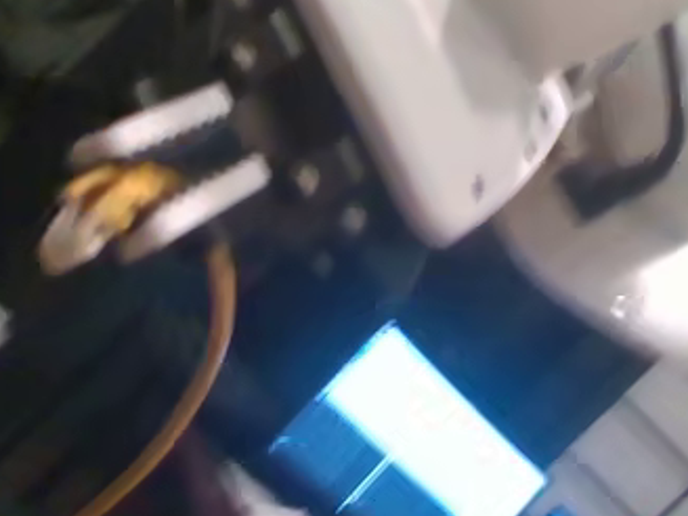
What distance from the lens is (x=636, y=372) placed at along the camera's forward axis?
2835mm

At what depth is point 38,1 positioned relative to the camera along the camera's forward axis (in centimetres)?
273.8

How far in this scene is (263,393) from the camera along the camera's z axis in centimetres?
232.8

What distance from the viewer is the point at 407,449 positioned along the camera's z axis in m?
2.116

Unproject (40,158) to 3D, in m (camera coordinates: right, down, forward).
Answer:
(-0.579, -0.189, 2.468)

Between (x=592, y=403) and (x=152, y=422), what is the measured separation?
3.342ft

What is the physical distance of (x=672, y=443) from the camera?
9.688ft

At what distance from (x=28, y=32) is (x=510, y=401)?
4.242ft

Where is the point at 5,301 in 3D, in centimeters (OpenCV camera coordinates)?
(-64.6, 8.3, 244.4)

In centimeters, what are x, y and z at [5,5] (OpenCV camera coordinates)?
(-70.6, -52.4, 272.1)

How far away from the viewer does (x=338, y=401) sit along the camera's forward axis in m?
2.086

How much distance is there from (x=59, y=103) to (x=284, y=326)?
1.988 feet

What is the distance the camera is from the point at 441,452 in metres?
2.130

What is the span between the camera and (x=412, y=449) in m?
2.117

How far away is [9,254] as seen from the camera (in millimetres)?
2435
